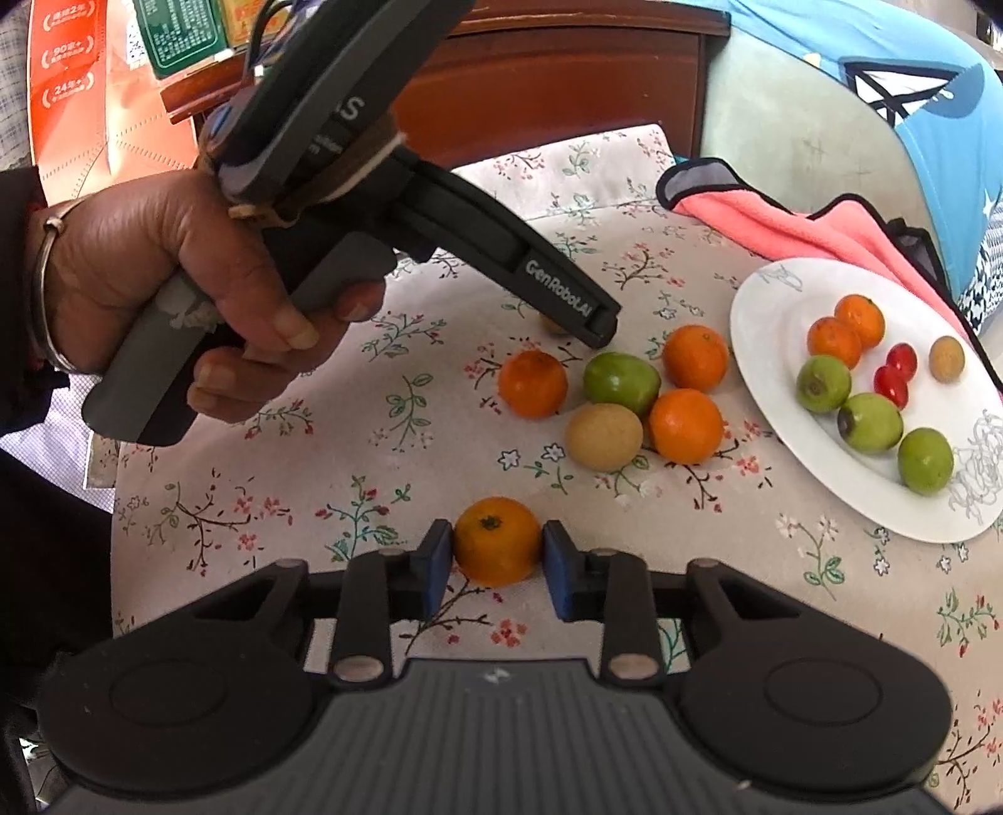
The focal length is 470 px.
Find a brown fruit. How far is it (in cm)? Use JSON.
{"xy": [603, 436], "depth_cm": 17.5}
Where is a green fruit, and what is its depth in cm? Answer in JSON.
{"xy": [620, 377], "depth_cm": 18.9}
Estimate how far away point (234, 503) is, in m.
0.195
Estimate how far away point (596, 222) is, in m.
0.324
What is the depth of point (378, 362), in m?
0.242
